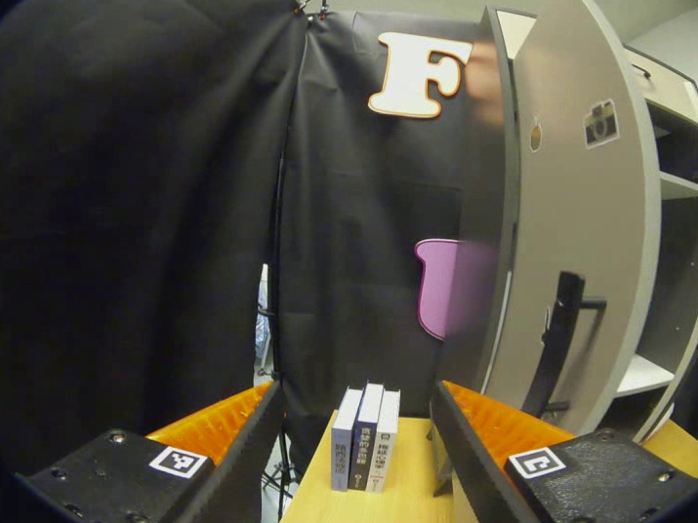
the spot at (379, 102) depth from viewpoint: 66 cm
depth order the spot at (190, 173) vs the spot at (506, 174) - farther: the spot at (190, 173)
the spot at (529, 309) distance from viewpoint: 30 cm
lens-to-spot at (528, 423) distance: 9 cm
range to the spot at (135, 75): 26 cm
